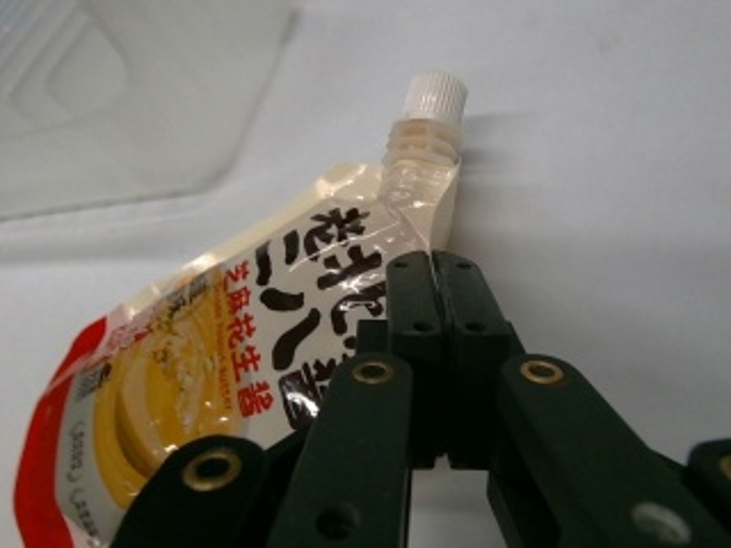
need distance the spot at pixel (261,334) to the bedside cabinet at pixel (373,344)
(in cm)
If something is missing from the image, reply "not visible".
not visible
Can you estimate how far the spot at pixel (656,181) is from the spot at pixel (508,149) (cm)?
4.3
